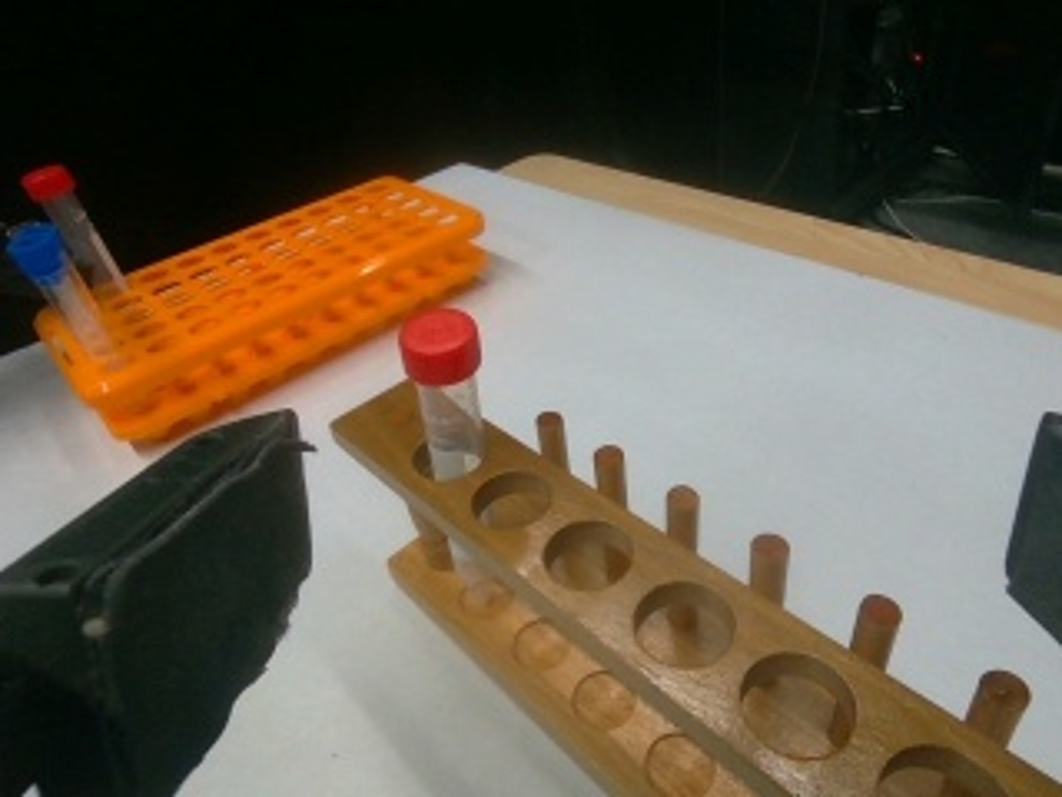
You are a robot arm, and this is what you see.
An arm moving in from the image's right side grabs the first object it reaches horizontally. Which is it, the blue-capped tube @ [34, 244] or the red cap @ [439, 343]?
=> the red cap
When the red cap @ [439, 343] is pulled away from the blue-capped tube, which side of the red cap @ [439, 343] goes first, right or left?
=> right
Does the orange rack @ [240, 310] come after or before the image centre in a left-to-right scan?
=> before
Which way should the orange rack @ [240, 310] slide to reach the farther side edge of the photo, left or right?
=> right
